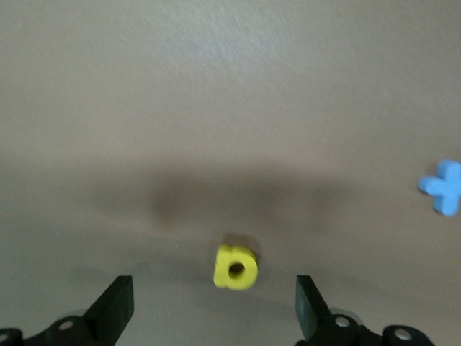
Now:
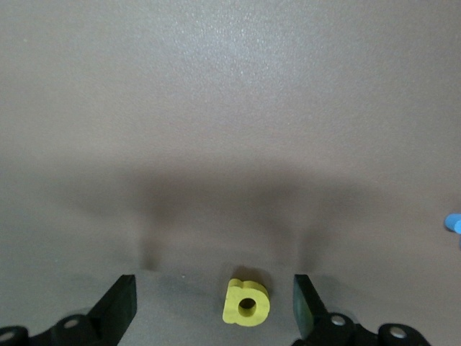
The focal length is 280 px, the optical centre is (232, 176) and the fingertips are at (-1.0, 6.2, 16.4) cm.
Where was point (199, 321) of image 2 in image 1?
[193, 285]
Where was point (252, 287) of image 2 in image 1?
[240, 251]
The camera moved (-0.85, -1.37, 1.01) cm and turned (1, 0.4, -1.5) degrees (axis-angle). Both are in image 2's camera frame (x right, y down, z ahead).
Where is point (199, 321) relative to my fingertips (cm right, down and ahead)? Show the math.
In image 1: (193, 285)
Lens distortion: small
With the camera's turn undone = (193, 285) rotated by (-1, -0.4, 1.5) degrees = (188, 290)
Parallax in y = 290 - 321 = -31 px
Pixels from centre = 290 - 176 = 114 px
Depth = (focal length * move down - pixels from centre * move ahead) / parallax = (280 * (-1.37) - 114 * 1.01) / (-31) = (-383.6 - 115.14) / (-31) = -498.74 / (-31) = 16.1 cm
Right of the camera = (x - centre x) * depth / focal length = (199 - 232) * 16.1 / 280 = -1.9 cm
Down from the camera = (y - centre y) * depth / focal length = (321 - 176) * 16.1 / 280 = 8.3 cm
Offset = (right, down, depth) - fingertips = (-1.9, 8.3, 16.1) - (-1.0, 6.2, 16.4) = (-0.9, 2.1, -0.3) cm
Would closing now pinch that exact spot? no
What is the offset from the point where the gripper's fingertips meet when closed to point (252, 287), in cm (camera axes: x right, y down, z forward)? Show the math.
In image 1: (240, 251)
Lens distortion: small
With the camera's turn undone = (240, 251) rotated by (-1, -0.4, 1.5) degrees = (236, 256)
Parallax in y = 256 - 287 = -31 px
Pixels from centre = 256 - 176 = 80 px
Depth = (focal length * move down - pixels from centre * move ahead) / parallax = (280 * (-1.37) - 80 * 1.01) / (-31) = (-383.6 - 80.8) / (-31) = -464.4 / (-31) = 15.0 cm
Right of the camera = (x - centre x) * depth / focal length = (252 - 232) * 15.0 / 280 = 1.1 cm
Down from the camera = (y - centre y) * depth / focal length = (287 - 176) * 15.0 / 280 = 5.9 cm
Offset = (right, down, depth) - fingertips = (1.1, 5.9, 15.0) - (-1.0, 6.2, 16.4) = (2.1, -0.3, -1.4) cm
Would closing now pinch that exact spot? maybe
